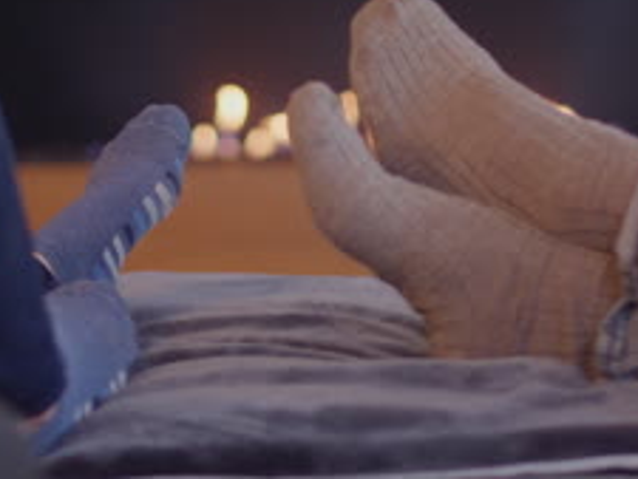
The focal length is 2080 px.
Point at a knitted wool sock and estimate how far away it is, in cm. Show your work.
Position in the image: (449, 250)
Edge pixels: (290, 140), (591, 344)
Span in the image = √((591 - 290)² + (344 - 140)²) = 364 px
Real span ≈ 22.4 cm
Depth = focal length · real span / span in the image = 2080 · 22.4 / 364 = 128.0 cm
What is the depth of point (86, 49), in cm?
316.5
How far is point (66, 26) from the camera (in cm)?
316.0
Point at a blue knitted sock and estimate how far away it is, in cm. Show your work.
Position in the image: (117, 199)
Edge pixels: (52, 284), (182, 111)
Span in the image = √((182 - 52)² + (284 - 111)²) = 216 px
Real span ≈ 14.6 cm
Depth = focal length · real span / span in the image = 2080 · 14.6 / 216 = 140.6 cm
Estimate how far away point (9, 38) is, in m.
3.145
